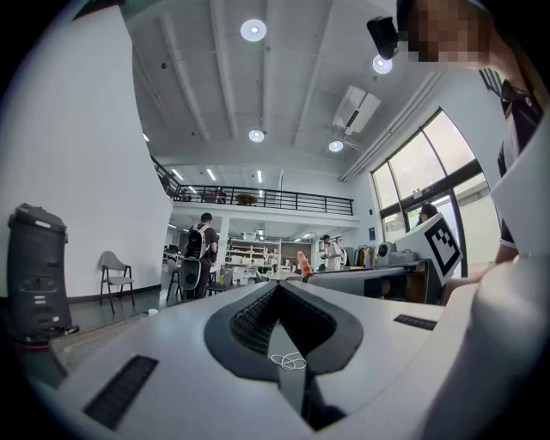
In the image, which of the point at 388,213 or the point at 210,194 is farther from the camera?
the point at 210,194

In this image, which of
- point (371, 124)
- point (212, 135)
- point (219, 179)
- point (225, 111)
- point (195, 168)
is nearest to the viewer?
point (371, 124)

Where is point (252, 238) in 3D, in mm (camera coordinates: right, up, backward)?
(-876, -710, -4715)

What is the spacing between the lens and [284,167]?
5286mm

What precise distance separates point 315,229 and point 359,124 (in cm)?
455.8

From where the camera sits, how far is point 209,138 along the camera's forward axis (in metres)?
4.947

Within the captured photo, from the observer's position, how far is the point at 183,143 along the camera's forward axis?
4.844 m

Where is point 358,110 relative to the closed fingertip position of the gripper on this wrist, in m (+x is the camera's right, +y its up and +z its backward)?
(2.103, 2.837, -2.277)

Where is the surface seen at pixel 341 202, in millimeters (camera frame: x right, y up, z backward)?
(2852, 738, -5266)

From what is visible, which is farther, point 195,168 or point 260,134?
point 195,168

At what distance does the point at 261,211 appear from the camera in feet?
14.989

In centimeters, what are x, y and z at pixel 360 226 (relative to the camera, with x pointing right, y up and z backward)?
(342.2, -28.9, -471.4)

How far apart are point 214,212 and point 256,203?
5.656ft

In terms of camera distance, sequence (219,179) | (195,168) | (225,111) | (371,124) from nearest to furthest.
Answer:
1. (371,124)
2. (225,111)
3. (195,168)
4. (219,179)

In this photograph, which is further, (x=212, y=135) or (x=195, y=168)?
(x=195, y=168)

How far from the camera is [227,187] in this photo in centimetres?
497.9

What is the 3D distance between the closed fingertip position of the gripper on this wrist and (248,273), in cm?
478.9

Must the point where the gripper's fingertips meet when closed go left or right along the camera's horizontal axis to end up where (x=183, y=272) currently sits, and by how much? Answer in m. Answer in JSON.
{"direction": "left", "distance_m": 1.372}

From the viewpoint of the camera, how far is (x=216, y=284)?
238.4 centimetres

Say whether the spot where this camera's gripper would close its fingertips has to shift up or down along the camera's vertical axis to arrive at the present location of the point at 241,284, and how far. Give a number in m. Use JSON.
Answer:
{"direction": "down", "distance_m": 2.298}

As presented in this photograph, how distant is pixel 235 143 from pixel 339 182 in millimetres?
5064

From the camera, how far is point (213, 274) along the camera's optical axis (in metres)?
2.456

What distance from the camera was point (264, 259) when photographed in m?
4.531

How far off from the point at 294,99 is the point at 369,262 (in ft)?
19.333

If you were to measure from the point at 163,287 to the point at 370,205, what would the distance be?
6879mm

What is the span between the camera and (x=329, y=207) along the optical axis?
17.307ft

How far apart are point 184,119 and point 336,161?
6754 mm
